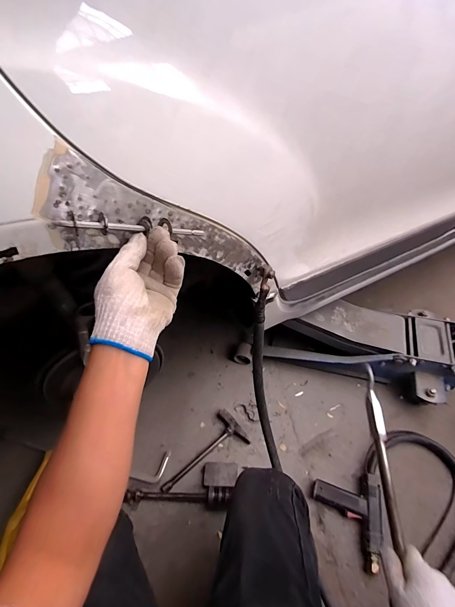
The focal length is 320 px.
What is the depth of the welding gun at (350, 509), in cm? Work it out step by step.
Opposite edges: (368, 473), (368, 574)
Actual size ~ 25.3 cm
Size in pixels = 574 - 473 = 101 px
Distance = focal length * actual size / size in pixels = 320 * 25.3 / 101 = 80.2 cm
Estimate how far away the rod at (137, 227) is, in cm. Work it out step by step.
Opposite edges: (51, 222), (204, 234)
Actual size ~ 17.8 cm
Size in pixels = sqrt((204 - 51)**2 + (234 - 222)**2) = 153 px
Distance = focal length * actual size / size in pixels = 320 * 17.8 / 153 = 37.2 cm
